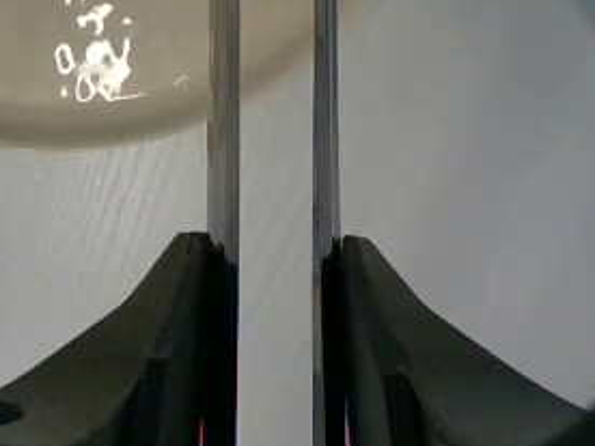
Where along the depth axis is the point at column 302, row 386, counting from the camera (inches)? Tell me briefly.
Somewhere near 12.4 inches.
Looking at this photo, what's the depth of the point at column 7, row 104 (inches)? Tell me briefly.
The camera is 9.6 inches from the point at column 7, row 104.
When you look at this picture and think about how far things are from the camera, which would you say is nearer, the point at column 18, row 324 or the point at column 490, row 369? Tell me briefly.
The point at column 490, row 369 is closer to the camera.
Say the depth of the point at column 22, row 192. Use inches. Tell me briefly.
Estimated at 10.4 inches.
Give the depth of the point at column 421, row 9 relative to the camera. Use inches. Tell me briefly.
Roughly 10.0 inches from the viewpoint.
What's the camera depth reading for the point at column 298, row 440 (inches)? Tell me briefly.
The point at column 298, row 440 sits about 12.9 inches away.
